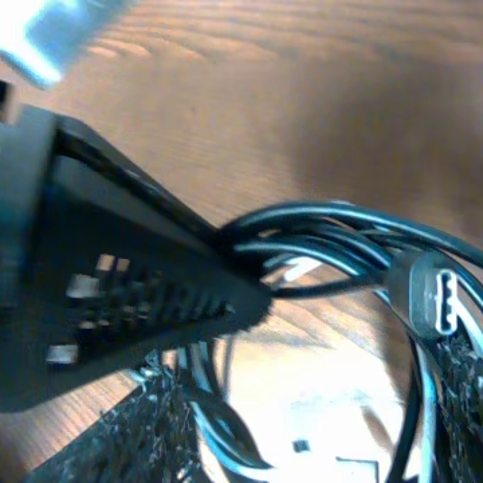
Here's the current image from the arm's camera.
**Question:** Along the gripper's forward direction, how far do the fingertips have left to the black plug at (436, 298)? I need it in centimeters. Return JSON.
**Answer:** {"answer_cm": 1.2}

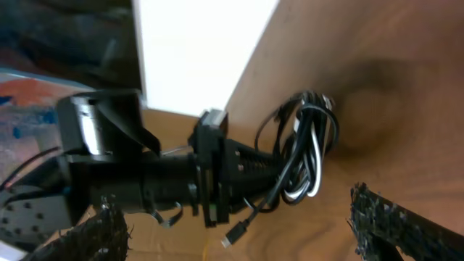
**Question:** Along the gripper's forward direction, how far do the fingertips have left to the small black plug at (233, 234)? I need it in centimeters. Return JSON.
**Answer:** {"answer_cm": 8.0}

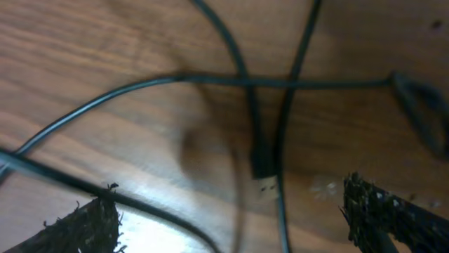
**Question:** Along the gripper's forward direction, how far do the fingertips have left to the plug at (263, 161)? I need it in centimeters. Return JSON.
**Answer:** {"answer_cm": 4.8}

